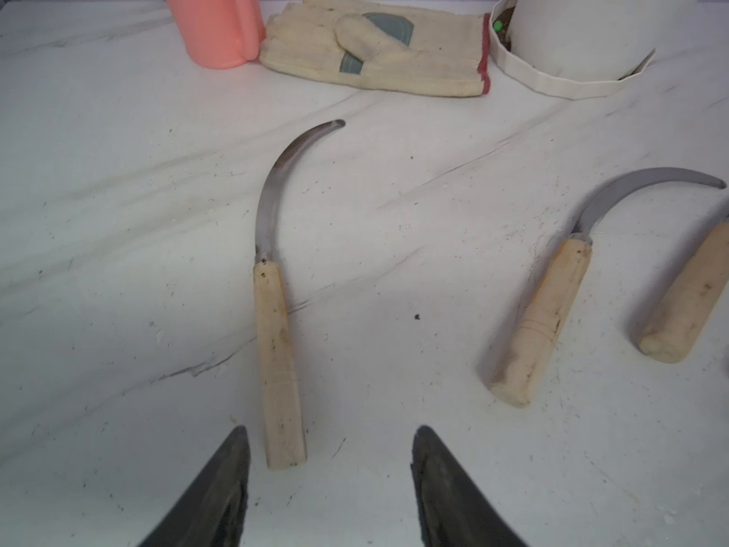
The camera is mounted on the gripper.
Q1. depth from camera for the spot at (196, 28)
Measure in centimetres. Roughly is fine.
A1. Maybe 30 cm.

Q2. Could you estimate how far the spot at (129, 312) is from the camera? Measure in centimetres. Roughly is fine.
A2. Estimated at 22 cm.

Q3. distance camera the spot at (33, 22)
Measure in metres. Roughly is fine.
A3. It's 0.36 m away.

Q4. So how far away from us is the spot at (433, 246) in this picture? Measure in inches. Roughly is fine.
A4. Somewhere near 10 in.

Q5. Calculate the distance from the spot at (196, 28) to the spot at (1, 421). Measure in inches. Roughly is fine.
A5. Somewhere around 14 in.

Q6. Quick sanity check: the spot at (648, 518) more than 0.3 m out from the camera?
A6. no

